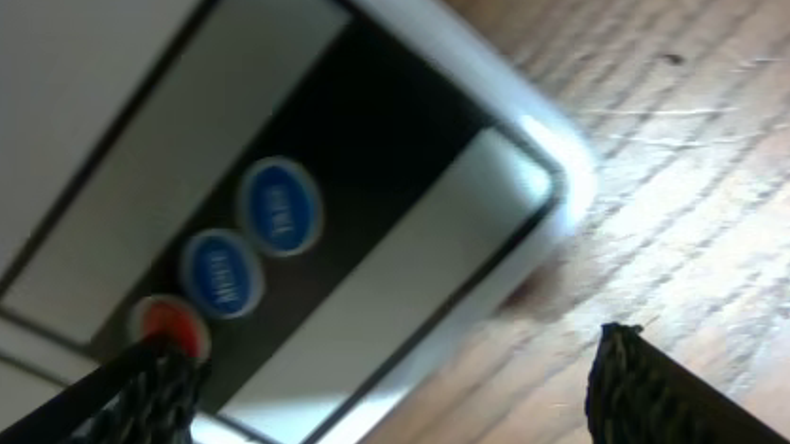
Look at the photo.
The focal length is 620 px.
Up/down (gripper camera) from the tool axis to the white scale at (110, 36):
Up
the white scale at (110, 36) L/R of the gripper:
Left
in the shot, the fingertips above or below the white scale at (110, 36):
Below
